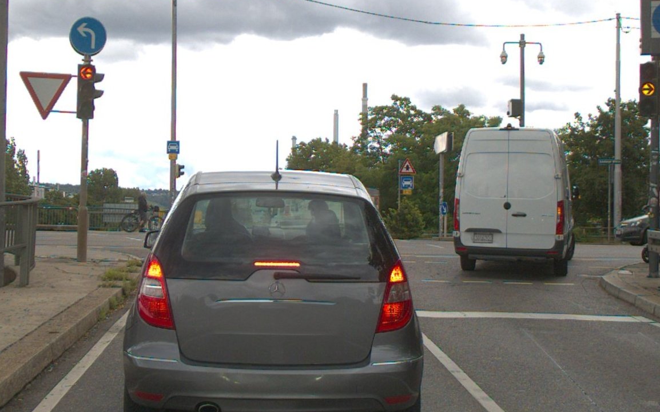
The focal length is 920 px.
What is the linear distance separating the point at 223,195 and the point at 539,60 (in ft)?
85.5

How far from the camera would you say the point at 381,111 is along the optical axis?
7483 cm

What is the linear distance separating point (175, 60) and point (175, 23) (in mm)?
1792

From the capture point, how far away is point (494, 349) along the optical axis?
8.90m

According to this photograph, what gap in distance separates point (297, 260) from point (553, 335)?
199 inches

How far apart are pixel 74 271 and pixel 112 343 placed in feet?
17.3

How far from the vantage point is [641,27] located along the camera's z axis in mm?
15518

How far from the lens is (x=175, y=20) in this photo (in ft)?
151

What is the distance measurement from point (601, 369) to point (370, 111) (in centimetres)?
6975

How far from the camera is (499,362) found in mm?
8151

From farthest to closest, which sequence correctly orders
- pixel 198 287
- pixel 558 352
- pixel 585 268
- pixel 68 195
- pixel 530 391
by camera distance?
1. pixel 68 195
2. pixel 585 268
3. pixel 558 352
4. pixel 530 391
5. pixel 198 287

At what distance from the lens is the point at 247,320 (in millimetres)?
5070

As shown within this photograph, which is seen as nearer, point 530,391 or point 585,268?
point 530,391

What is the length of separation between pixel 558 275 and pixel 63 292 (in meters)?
9.71

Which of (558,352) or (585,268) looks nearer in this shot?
(558,352)

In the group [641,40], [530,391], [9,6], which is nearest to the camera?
[530,391]

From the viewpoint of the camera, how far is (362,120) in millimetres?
77186

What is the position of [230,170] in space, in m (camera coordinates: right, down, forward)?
(-0.68, -0.24, 6.29)

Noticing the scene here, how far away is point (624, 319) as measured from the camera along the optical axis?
11253 millimetres

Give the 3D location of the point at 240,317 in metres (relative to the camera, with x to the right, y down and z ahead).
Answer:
(-0.50, 0.59, 5.13)

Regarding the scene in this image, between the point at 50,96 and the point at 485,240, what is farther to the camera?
the point at 485,240

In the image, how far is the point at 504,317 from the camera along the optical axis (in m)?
11.1

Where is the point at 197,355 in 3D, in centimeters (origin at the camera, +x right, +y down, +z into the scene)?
(-73, 78, 505)
